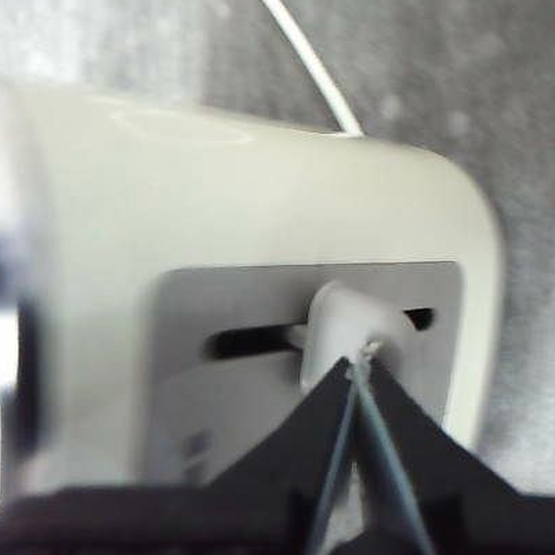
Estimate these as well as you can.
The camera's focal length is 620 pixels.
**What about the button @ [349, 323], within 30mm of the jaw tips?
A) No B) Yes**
B) Yes

